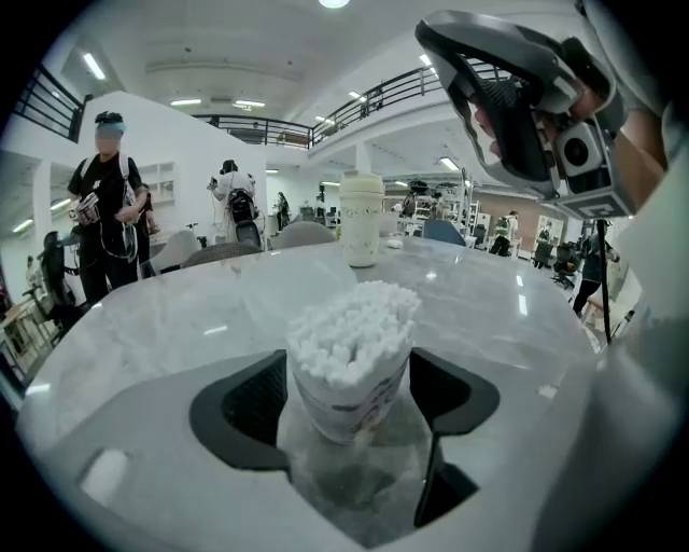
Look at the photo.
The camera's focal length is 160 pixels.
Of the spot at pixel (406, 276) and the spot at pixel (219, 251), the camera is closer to the spot at pixel (406, 276).
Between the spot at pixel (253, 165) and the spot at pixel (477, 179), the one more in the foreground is the spot at pixel (253, 165).
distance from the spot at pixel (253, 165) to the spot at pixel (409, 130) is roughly 3.02 m
